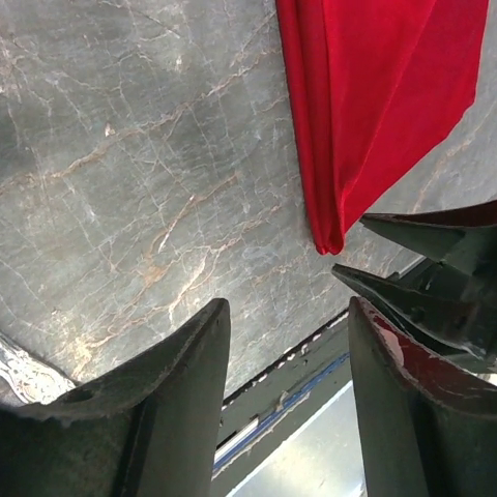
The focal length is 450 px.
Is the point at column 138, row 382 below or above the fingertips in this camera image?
below
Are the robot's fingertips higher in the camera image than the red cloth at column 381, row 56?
no
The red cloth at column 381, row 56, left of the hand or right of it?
right
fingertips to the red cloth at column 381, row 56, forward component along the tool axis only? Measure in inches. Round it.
7
